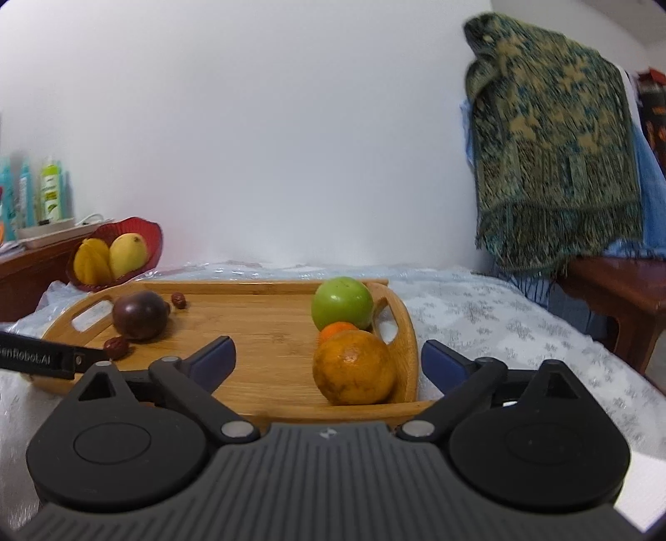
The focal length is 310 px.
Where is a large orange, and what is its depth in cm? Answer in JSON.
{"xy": [352, 368], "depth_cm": 17.3}
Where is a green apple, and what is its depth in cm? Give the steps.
Pixel: (341, 299)
Opposite edges: (311, 304), (373, 302)
Apparent span = sqrt((373 - 311)^2 + (304 - 302)^2) = 62 px
True span: about 5.6 cm
Depth = focal length * true span / apparent span = 310 * 5.6 / 62 = 28.0 cm
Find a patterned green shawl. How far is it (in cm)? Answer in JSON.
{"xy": [558, 192], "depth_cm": 56.0}
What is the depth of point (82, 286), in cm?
41.5
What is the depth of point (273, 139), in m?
0.662
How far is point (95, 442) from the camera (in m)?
0.041
